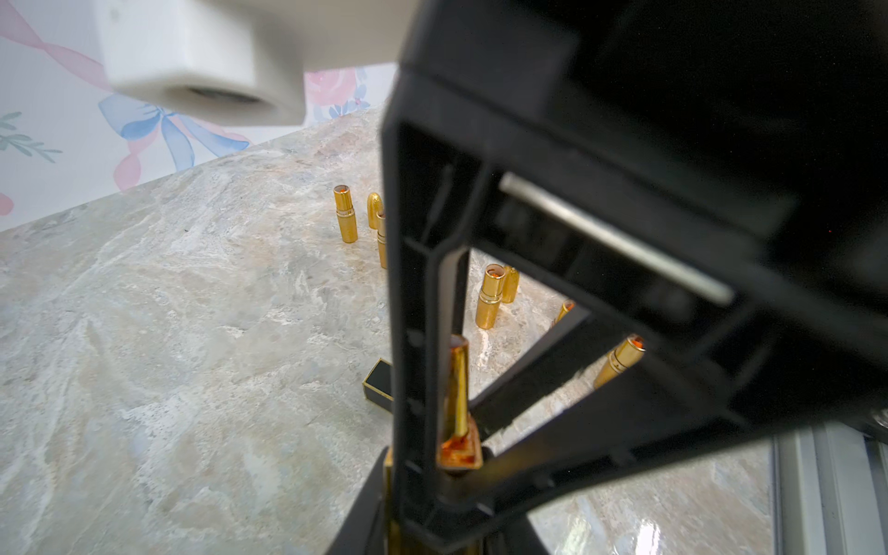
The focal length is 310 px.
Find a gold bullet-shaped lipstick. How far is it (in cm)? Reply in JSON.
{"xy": [347, 218], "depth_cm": 34.3}
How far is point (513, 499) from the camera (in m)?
0.06
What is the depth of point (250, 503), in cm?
18.9
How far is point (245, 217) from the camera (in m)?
0.39
